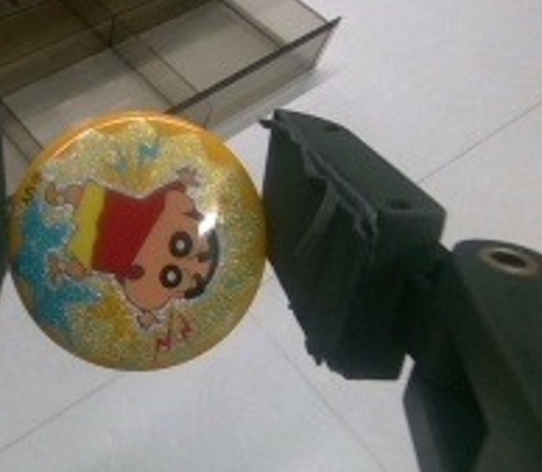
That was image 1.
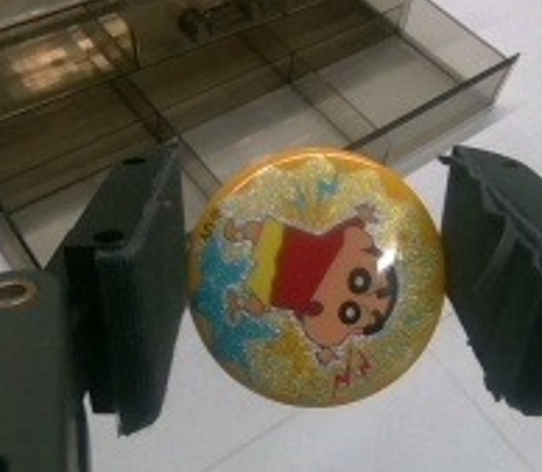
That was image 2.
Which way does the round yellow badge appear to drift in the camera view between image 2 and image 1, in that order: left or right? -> left
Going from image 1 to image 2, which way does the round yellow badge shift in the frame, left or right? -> right
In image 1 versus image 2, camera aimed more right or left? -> right
